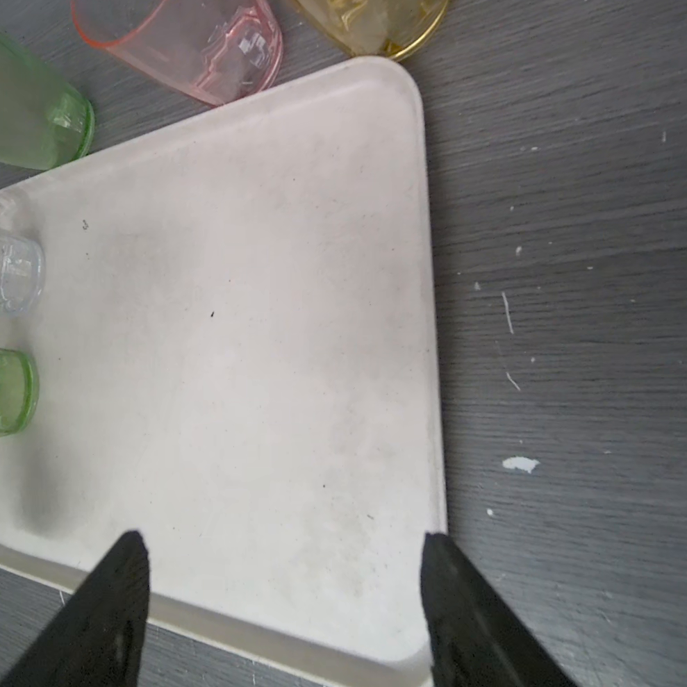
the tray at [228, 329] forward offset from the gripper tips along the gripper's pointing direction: 16cm
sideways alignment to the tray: 4cm to the left
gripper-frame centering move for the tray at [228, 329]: 4cm to the left and 5cm down
